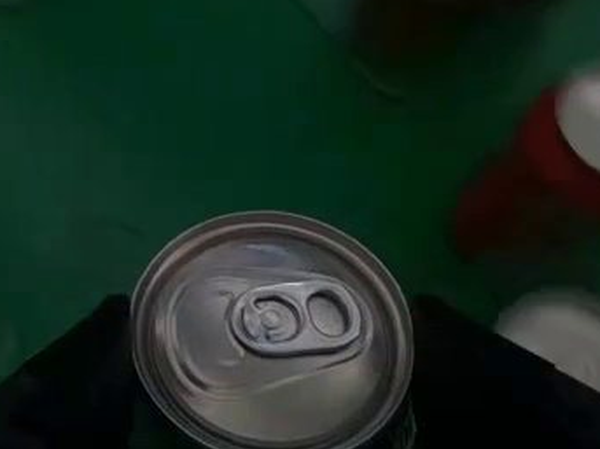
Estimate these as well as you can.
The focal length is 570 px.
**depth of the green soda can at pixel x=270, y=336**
0.096 metres.

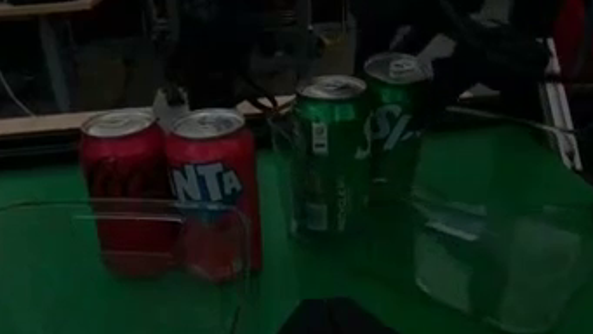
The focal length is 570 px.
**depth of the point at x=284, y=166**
0.624 metres.

